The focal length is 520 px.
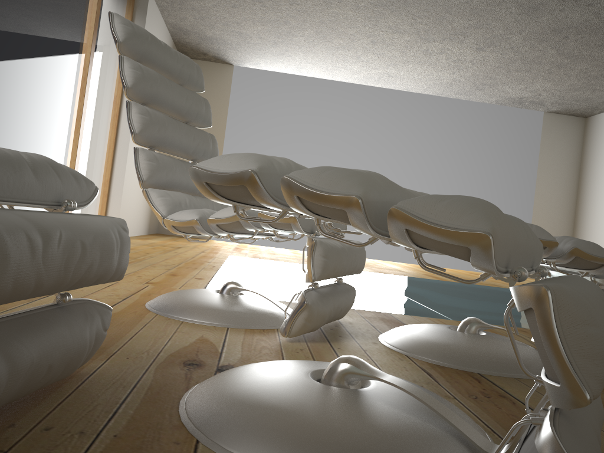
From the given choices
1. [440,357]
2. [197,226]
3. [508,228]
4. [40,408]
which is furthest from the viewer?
[197,226]

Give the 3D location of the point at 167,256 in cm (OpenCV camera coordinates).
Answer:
(-96, 33, 372)

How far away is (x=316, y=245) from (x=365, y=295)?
1458 mm

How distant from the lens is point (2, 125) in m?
2.89

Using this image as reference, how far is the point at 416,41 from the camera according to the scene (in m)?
5.59

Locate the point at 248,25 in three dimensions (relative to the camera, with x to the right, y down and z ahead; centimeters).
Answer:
(-58, -203, 572)

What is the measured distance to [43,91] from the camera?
3.36 m

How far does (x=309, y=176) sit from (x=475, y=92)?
23.2ft

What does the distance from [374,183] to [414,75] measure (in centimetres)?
643

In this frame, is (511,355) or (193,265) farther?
(193,265)

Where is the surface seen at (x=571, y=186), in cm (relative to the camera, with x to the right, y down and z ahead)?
(396, -36, 770)

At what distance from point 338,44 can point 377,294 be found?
381cm

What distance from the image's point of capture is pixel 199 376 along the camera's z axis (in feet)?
3.50

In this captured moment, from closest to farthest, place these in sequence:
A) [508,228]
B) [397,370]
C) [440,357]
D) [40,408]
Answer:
[508,228] → [40,408] → [397,370] → [440,357]

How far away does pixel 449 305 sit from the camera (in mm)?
2856

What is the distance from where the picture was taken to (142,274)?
2566 millimetres

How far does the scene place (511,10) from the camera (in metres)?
4.60

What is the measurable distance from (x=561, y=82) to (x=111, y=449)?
6836mm

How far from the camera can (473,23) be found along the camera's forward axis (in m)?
4.96

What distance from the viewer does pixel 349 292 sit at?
6.14 ft

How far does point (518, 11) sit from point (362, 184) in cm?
468

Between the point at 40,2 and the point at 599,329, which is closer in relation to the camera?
the point at 599,329

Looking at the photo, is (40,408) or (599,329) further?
(40,408)
